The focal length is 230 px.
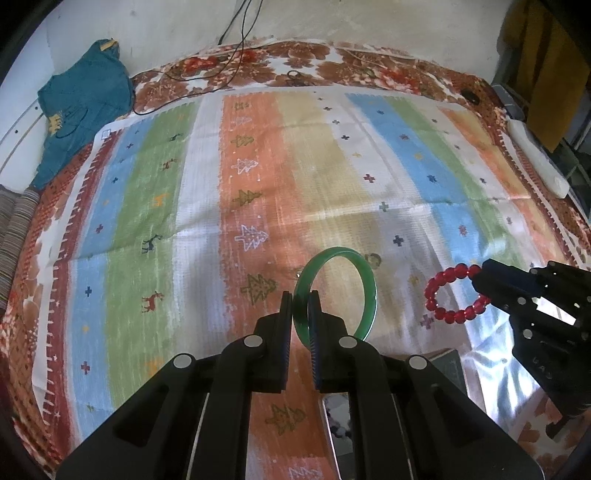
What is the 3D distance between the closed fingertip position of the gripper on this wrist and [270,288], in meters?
0.129

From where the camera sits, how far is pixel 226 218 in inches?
11.57

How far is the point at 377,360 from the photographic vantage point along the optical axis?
0.067 metres

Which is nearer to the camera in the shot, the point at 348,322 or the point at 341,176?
the point at 348,322

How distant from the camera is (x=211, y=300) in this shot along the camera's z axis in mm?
240

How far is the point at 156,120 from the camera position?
16.39 inches

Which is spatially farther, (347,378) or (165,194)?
(165,194)

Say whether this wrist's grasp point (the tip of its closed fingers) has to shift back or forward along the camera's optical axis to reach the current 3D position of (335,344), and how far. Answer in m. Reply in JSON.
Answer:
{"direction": "back", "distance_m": 0.053}

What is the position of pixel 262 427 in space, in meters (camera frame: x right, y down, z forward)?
(-0.038, 0.186, 0.173)

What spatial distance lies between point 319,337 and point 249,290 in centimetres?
18.2

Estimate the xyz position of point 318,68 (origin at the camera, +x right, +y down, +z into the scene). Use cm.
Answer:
(6.1, -54.8, 55.5)

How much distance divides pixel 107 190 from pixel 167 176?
5.93 inches

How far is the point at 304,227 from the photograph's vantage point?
29.6cm

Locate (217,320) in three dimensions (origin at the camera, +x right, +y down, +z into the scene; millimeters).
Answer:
(-91, 84, 229)

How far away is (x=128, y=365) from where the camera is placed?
186 millimetres

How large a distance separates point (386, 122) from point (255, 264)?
0.436m

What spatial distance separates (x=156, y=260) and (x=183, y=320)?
90 mm

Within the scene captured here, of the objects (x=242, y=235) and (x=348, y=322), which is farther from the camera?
(x=242, y=235)

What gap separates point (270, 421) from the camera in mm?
177

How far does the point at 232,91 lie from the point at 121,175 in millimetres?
348

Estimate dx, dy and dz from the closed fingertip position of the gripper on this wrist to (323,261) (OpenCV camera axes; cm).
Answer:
(1.4, -2.5, 0.2)

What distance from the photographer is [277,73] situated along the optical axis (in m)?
0.535

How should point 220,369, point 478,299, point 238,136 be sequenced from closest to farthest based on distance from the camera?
point 220,369
point 478,299
point 238,136

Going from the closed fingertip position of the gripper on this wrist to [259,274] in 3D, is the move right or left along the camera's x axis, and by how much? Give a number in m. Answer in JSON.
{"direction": "left", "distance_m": 0.047}

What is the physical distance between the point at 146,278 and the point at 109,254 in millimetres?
93

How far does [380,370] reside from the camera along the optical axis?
0.063 m

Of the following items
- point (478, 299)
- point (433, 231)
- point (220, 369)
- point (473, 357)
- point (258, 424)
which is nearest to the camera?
point (220, 369)
